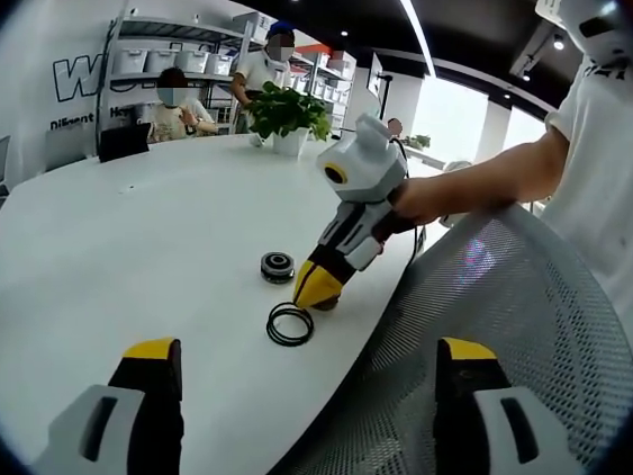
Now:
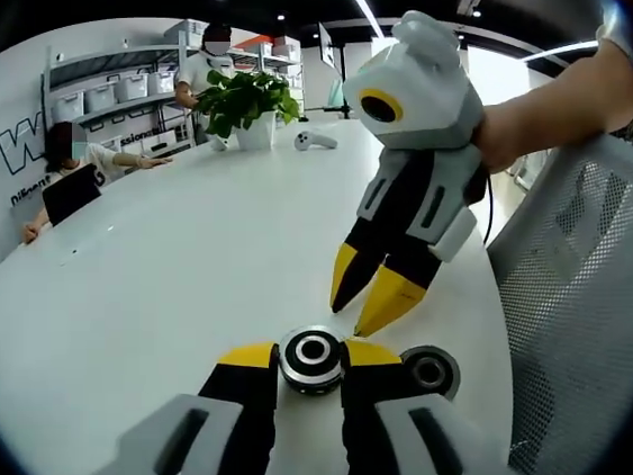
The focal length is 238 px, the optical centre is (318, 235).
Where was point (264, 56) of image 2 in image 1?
[319, 66]
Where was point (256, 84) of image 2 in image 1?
[300, 104]
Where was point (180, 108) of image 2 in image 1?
[229, 93]
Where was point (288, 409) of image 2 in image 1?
[257, 284]
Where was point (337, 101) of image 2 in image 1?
hidden
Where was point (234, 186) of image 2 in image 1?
[262, 179]
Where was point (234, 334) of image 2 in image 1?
[242, 252]
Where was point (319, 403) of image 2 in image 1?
[272, 286]
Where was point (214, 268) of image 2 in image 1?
[239, 222]
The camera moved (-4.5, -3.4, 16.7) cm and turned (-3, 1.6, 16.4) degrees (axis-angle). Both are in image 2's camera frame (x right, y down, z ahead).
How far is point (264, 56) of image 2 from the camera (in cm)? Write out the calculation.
Same point in image 1: (319, 66)
Lens distortion: too large to triangulate
Depth by eye: about 284.3 cm
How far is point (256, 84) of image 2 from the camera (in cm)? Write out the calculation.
Same point in image 1: (300, 104)
Lens distortion: too large to triangulate
Depth by eye: about 62.8 cm
